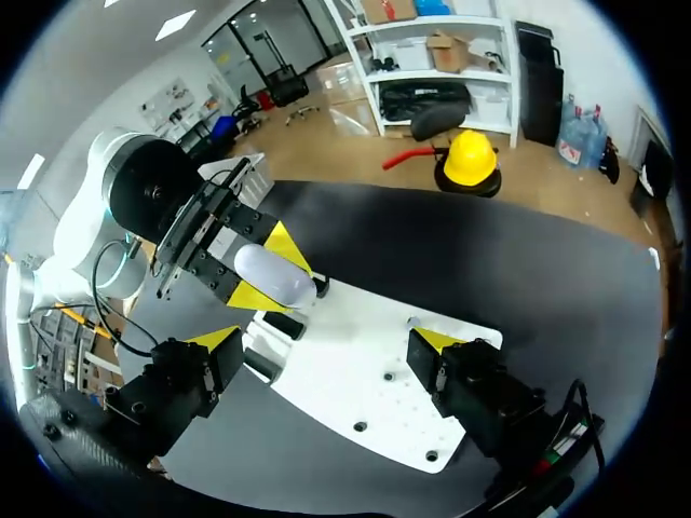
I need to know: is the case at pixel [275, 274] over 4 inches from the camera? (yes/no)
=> yes
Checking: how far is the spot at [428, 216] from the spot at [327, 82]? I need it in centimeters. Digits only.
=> 185.9
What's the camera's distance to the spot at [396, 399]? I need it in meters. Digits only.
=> 0.184
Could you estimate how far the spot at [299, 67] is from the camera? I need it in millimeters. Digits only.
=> 3095
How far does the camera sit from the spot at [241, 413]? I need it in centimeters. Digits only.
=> 23.1
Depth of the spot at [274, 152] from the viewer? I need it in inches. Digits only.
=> 95.4
